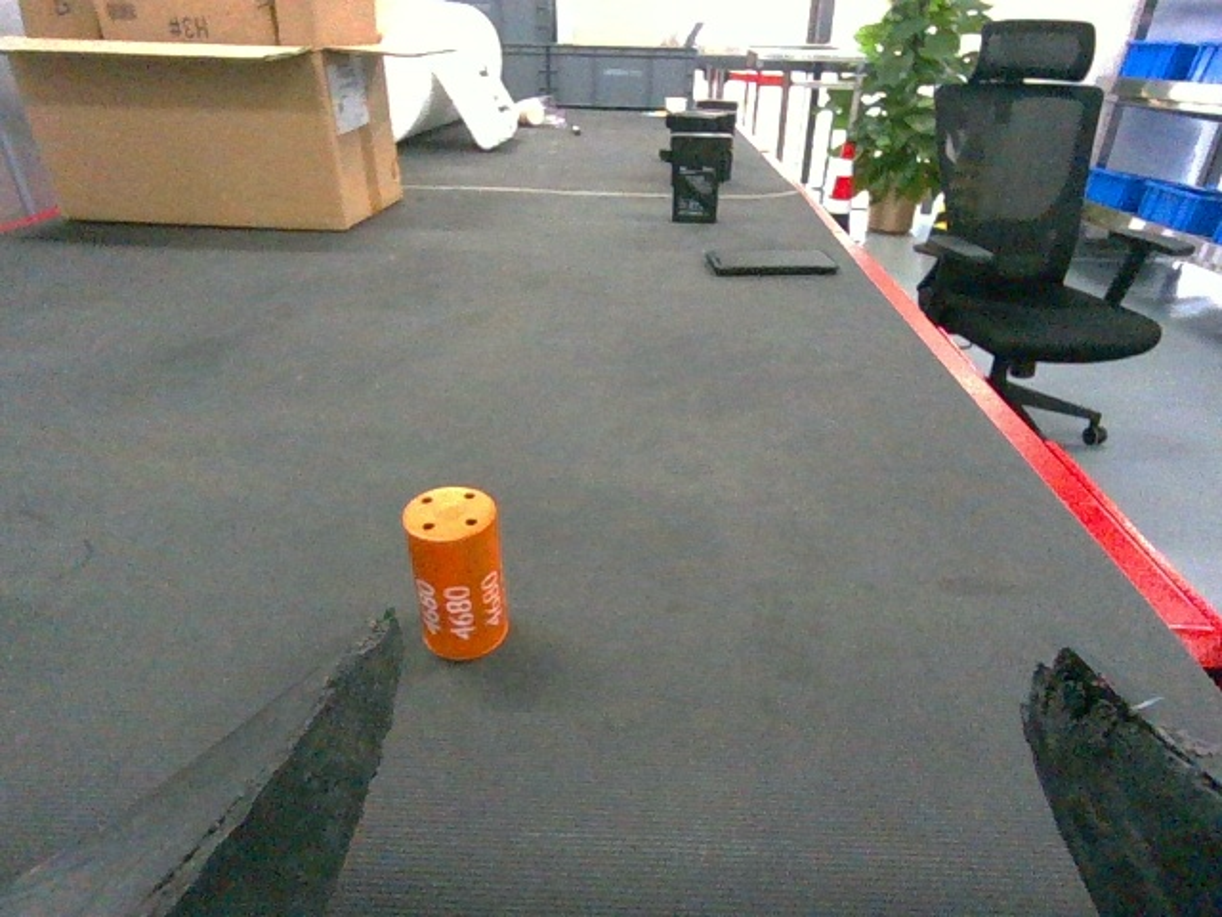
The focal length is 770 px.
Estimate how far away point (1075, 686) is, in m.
0.091
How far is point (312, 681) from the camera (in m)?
0.086
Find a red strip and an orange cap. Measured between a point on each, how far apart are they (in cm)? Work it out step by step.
Red strip: at (1041, 469), depth ≈ 58.7 cm
Orange cap: at (455, 570), depth ≈ 36.3 cm
Gap in the image plane ≈ 40.3 cm
Depth gap = 58.7 − 36.3 = 22.4 cm
Straight-line distance = √(gap in the image plane² + depth gap²) = √(40.3² + 22.4²) = 46.1 cm
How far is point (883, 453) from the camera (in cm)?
60.3
